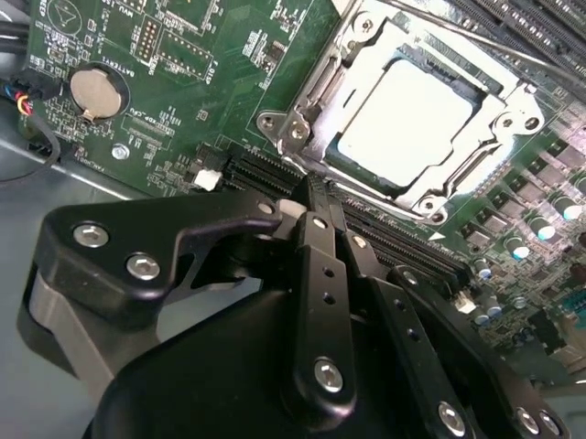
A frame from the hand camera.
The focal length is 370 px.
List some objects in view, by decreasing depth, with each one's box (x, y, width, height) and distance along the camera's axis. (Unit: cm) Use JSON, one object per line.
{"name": "silver cylindrical capacitor", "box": [470, 307, 20, 19], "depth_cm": 20.8}
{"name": "silver cylindrical capacitor", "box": [481, 295, 22, 22], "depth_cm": 20.4}
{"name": "silver cylindrical capacitor", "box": [473, 258, 19, 22], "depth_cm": 18.7}
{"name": "silver cylindrical capacitor", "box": [505, 237, 25, 24], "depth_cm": 17.8}
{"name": "silver cylindrical capacitor", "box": [528, 217, 28, 24], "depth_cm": 17.0}
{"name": "silver screw", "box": [112, 144, 18, 16], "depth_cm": 16.4}
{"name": "silver cylindrical capacitor", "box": [553, 196, 29, 24], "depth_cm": 16.2}
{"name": "silver screw", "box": [261, 117, 13, 13], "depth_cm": 15.5}
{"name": "green motherboard", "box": [28, 0, 558, 348], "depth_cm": 14.4}
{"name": "silver screw", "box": [539, 411, 22, 24], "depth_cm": 8.1}
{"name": "silver screw", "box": [516, 407, 23, 28], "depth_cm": 7.7}
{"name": "silver screw", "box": [73, 224, 36, 24], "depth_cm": 6.9}
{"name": "silver screw", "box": [126, 254, 34, 27], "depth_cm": 6.9}
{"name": "silver screw", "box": [438, 402, 28, 35], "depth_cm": 6.5}
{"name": "silver screw", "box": [314, 360, 29, 33], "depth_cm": 6.3}

